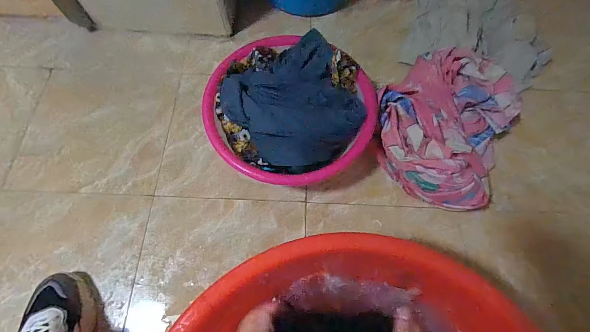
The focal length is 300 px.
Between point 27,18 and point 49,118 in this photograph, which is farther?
point 27,18

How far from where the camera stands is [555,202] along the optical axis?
636mm

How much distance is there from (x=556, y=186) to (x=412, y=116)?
1.186 ft

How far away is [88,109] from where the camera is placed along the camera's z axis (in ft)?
2.184

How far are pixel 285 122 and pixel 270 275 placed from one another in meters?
0.257

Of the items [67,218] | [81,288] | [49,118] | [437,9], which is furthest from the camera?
[437,9]

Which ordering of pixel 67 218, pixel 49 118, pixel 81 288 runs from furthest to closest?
pixel 49 118 → pixel 67 218 → pixel 81 288

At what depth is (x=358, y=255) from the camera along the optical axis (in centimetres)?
52.6

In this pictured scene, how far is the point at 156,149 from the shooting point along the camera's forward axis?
2.071ft

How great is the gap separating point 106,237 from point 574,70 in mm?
1048

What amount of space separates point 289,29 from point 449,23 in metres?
0.378

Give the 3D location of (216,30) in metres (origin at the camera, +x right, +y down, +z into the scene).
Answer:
(-0.185, -0.319, 0.717)

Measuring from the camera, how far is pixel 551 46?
2.350 ft

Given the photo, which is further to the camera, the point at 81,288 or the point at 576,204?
the point at 576,204

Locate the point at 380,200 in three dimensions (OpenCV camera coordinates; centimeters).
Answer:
(16.7, 6.8, 59.5)

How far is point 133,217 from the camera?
578 millimetres

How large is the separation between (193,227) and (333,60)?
403 millimetres

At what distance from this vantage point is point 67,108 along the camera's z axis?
0.662 metres

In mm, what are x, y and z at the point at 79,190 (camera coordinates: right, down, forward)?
(-420, 48, 592)

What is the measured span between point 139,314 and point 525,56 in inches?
39.59

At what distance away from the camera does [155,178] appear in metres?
0.609

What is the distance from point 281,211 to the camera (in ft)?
1.919

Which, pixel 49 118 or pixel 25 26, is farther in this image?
pixel 25 26
